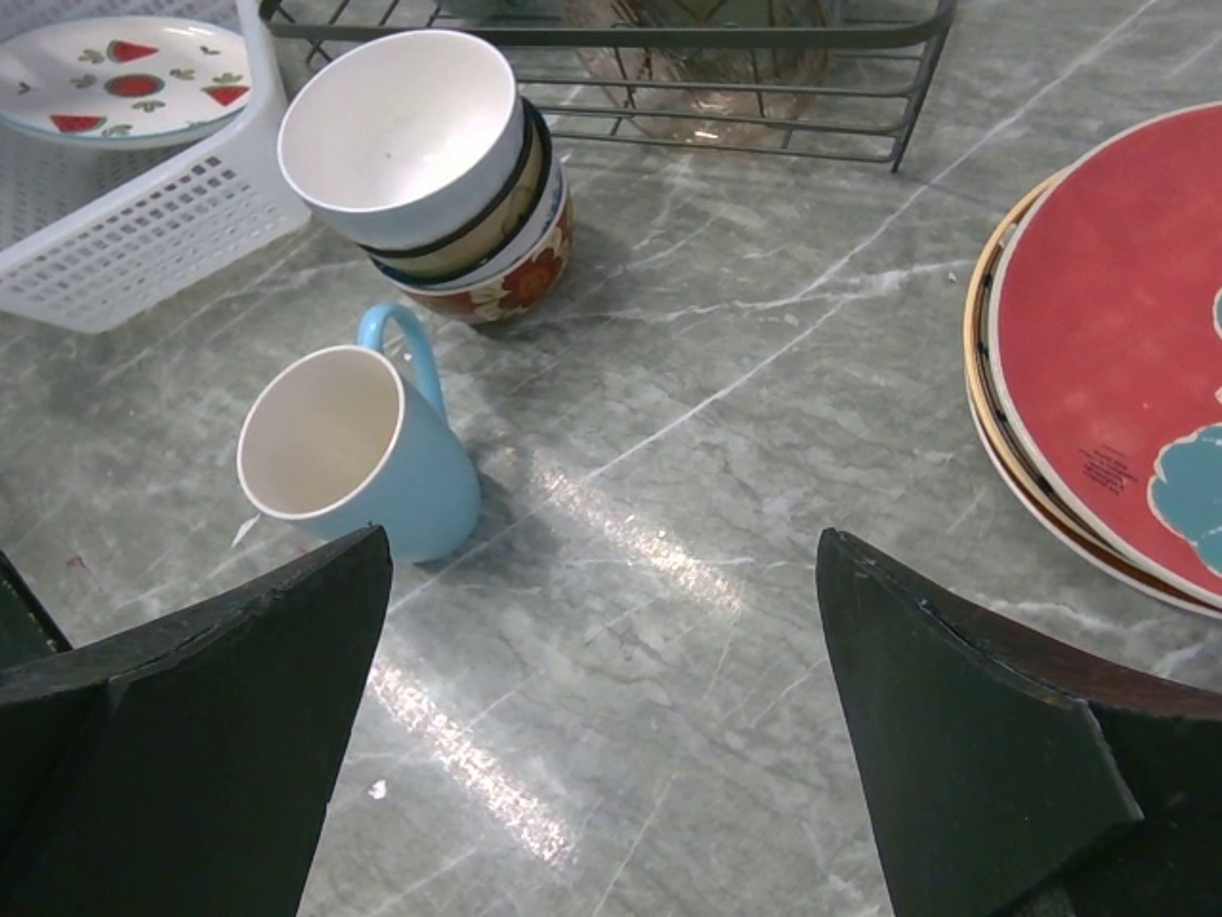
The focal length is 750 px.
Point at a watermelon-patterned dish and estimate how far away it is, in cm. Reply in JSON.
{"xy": [111, 81], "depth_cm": 61.7}
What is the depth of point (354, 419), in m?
0.366
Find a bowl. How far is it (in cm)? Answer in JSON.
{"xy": [401, 142], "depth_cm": 37.7}
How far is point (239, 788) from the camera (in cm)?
9.3
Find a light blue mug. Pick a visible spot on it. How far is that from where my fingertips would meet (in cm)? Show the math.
Where the fingertips would meet: pixel (598, 548), depth ≈ 14.9 cm
Light blue mug: pixel (350, 447), depth ≈ 37.5 cm
Ahead = object depth - fingertip depth = 37.5 - 14.9 = 22.6 cm
Right of the fingertips ≈ -13.2 cm
Down from the fingertips ≈ -2.2 cm
Total distance = sqrt(ahead^2 + right^2 + down^2) = sqrt(22.6^2 + (-13.2)^2 + (-2.2)^2) = 26.3 cm
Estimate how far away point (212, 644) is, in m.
0.088
